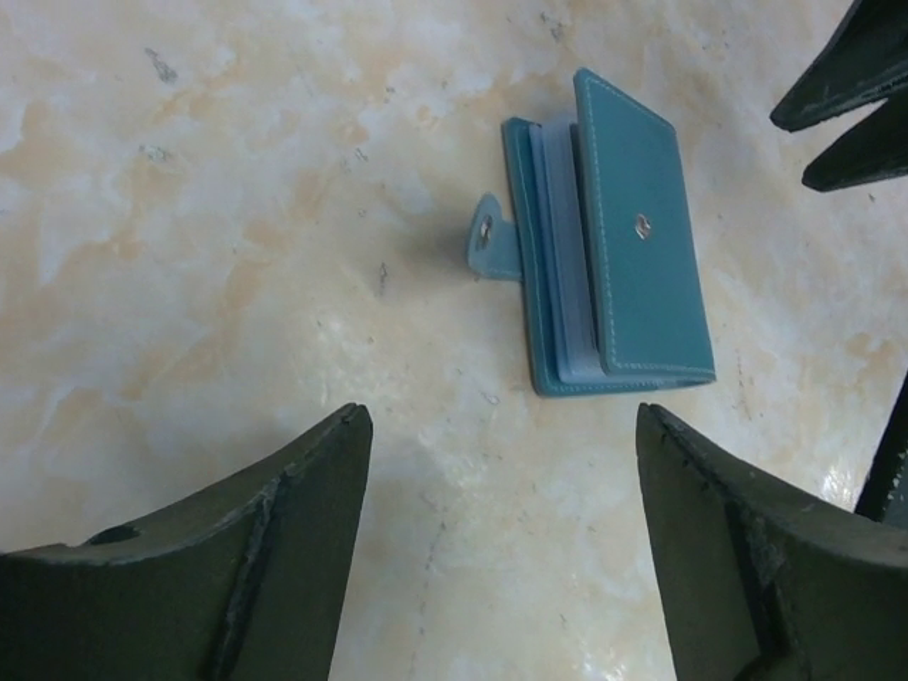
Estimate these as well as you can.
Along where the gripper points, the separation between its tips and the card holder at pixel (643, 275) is 6.8 centimetres.
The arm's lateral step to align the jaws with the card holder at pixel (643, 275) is 4.8 centimetres to the right.
